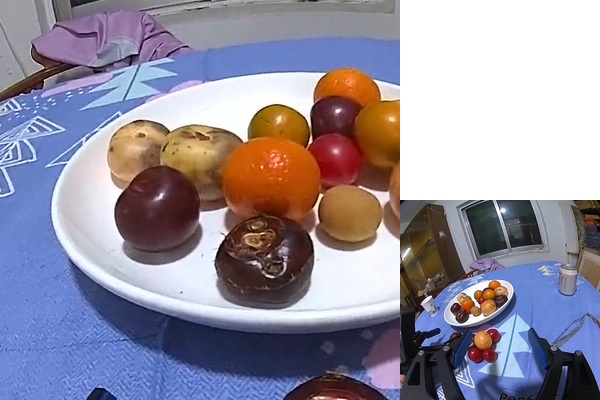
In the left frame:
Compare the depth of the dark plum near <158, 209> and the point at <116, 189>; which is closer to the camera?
the dark plum near <158, 209>
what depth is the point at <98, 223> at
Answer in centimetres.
21.1 cm
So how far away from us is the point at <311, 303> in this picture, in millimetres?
151 mm
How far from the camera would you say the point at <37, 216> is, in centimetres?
26.1 cm
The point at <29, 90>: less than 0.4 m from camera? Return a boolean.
false
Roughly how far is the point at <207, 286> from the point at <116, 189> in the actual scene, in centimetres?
10.3 cm
